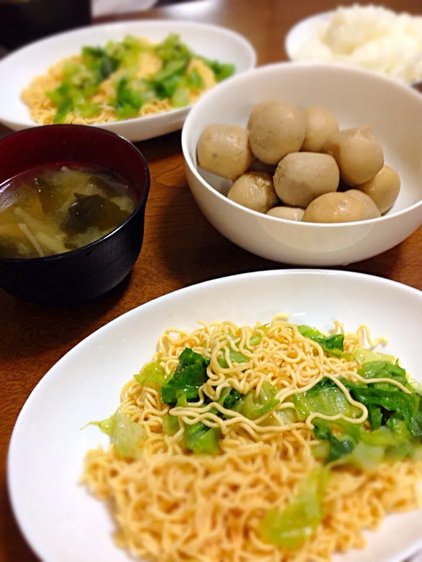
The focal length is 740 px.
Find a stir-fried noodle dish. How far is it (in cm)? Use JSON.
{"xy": [121, 81], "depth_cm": 63.4}
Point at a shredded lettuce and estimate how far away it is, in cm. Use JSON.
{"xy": [297, 513], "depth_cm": 39.6}
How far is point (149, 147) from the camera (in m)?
0.603
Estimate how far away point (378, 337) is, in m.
0.468
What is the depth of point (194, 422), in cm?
42.4
